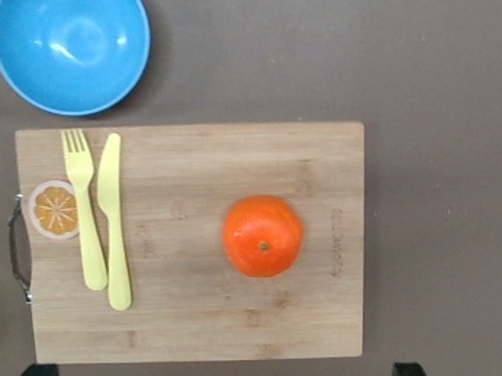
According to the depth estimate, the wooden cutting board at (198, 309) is 55.7 centimeters from the camera.
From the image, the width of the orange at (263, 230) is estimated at 7.0 centimeters.
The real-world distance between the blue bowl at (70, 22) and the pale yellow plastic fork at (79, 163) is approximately 12.9 centimeters.
